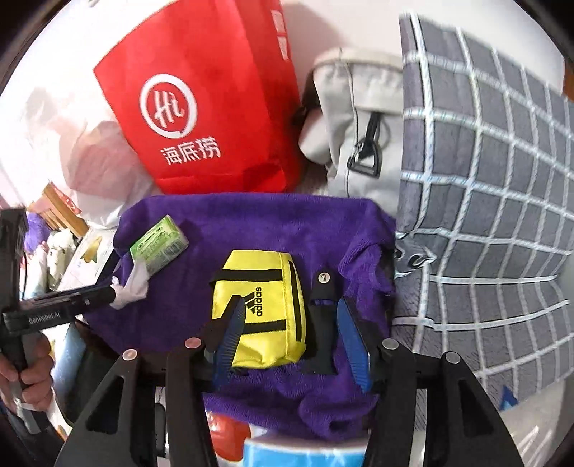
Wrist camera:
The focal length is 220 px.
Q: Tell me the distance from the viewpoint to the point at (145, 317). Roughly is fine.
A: I'd estimate 0.20 m.
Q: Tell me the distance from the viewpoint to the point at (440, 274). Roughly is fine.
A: I'd estimate 0.16 m.
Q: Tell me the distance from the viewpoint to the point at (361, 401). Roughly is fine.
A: I'd estimate 0.11 m.
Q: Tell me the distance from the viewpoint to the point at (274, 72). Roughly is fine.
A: I'd estimate 0.17 m.
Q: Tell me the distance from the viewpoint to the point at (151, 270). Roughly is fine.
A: I'd estimate 0.23 m.
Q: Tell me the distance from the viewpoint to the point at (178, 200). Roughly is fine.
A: I'd estimate 0.27 m.
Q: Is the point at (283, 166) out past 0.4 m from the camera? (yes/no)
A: no
